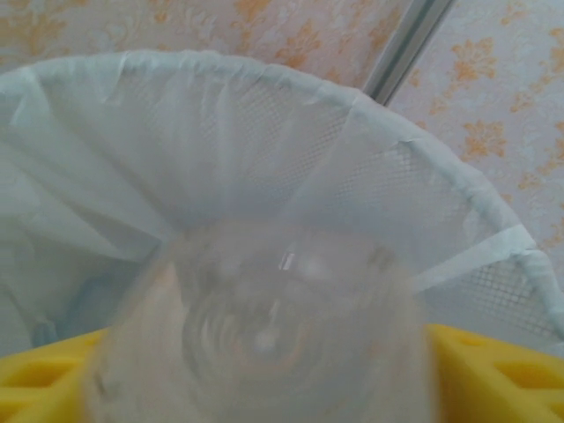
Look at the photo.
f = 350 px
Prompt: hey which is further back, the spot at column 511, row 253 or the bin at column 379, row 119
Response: the bin at column 379, row 119

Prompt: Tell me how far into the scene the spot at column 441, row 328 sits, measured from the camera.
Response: 86 mm

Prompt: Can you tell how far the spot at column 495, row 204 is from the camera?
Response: 164 mm

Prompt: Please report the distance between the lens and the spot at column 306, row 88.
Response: 183 mm

